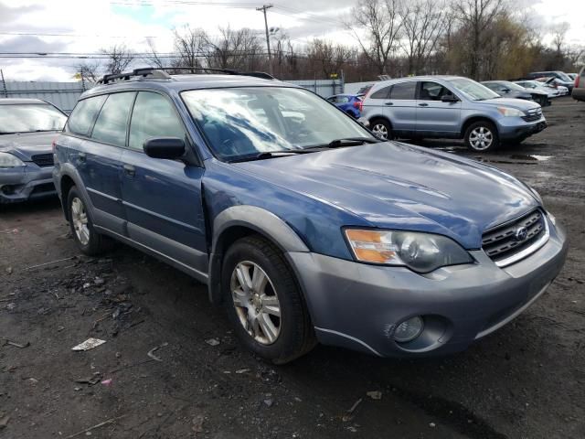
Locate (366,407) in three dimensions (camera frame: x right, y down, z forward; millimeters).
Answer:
(389, 980, 2434)

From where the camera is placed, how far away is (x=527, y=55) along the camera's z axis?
5347 centimetres

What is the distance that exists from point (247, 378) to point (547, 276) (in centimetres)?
176

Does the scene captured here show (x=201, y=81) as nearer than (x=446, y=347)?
No

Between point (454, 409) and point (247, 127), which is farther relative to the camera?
point (247, 127)

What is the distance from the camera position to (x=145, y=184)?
11.4 feet

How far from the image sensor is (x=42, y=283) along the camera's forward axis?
430 cm

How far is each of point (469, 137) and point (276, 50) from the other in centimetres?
4508

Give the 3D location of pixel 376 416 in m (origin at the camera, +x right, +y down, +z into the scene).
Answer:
(0.42, 1.00, 2.36)

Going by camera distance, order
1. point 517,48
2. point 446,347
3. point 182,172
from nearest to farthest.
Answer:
point 446,347, point 182,172, point 517,48

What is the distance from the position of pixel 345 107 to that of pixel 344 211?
17859 millimetres

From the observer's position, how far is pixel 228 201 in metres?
2.79

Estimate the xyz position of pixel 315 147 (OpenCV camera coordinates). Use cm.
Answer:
(17, -52, 337)

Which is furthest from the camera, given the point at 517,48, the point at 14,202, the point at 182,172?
the point at 517,48

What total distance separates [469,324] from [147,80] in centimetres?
313

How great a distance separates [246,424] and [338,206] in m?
1.19

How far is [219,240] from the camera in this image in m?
2.88

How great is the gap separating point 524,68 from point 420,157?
58772 millimetres

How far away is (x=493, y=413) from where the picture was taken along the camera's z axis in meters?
2.32

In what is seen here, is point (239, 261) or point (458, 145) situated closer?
point (239, 261)

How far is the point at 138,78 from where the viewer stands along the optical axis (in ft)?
13.7

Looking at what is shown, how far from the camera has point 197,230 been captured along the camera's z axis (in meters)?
3.08

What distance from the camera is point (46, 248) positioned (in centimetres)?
531
